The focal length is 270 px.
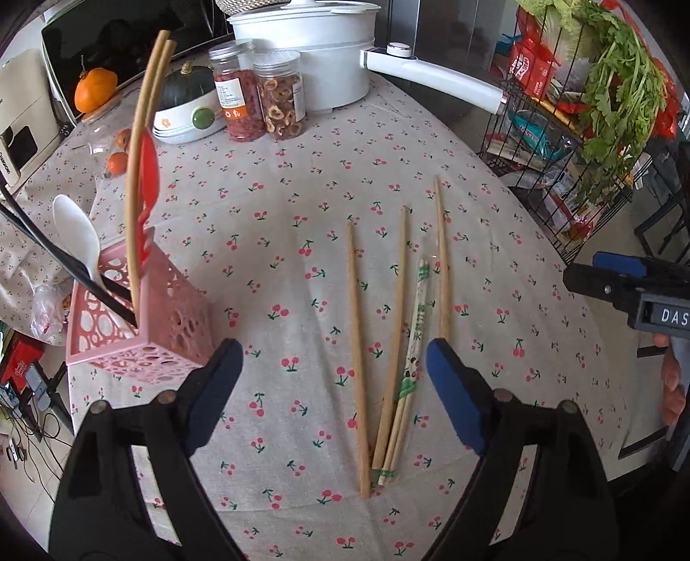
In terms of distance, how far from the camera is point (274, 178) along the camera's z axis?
290mm

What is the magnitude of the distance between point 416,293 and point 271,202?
0.573ft

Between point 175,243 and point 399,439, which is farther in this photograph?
point 175,243

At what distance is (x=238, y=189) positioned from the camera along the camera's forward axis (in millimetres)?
283

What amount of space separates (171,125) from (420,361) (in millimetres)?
428

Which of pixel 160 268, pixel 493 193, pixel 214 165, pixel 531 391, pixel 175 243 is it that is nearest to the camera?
pixel 160 268

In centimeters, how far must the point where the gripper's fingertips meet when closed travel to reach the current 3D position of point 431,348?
5.0

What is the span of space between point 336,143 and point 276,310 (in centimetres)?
23.5

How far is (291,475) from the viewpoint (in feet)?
0.48

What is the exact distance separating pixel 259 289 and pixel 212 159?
0.715 ft

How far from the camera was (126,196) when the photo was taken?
8.9 centimetres

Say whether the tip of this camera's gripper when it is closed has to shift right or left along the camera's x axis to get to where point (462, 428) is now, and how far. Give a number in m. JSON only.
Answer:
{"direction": "right", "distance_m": 0.042}

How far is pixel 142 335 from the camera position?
101 millimetres

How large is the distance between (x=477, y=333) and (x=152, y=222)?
362 millimetres

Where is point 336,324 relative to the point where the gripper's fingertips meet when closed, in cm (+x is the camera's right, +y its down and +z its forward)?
(0.2, 0.7, 7.6)

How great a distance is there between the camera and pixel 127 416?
0.184ft

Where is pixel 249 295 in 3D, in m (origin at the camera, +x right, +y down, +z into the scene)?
(-0.072, 0.021, 0.220)

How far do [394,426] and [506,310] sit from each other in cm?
14.3

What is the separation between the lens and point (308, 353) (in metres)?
0.20

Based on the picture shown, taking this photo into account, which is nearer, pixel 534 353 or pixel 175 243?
pixel 534 353

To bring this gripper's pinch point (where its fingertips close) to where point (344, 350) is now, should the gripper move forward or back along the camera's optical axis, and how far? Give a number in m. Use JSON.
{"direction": "forward", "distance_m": 0.066}

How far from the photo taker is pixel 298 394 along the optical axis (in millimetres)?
180

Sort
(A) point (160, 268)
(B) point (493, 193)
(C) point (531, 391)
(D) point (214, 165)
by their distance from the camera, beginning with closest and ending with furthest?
(A) point (160, 268) < (C) point (531, 391) < (B) point (493, 193) < (D) point (214, 165)

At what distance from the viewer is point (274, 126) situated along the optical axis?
12.31 inches

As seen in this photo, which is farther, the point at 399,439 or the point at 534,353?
the point at 534,353

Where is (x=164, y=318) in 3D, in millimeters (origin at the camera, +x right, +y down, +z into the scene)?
(-97, 27, 129)

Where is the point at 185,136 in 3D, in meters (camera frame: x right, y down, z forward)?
(-0.220, -0.202, 0.314)
